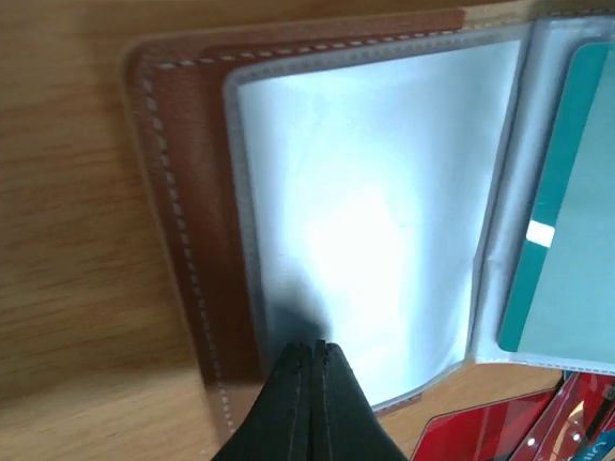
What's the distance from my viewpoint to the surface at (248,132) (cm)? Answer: It's about 6.9cm away.
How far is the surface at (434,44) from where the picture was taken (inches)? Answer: Roughly 2.9in.
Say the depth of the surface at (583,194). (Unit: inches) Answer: 3.8in.
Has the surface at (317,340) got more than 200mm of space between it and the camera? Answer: Nope
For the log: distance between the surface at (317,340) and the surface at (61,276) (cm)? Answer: Roughly 5.2cm in a straight line.
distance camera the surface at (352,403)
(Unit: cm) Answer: The surface at (352,403) sits about 6.7cm away.
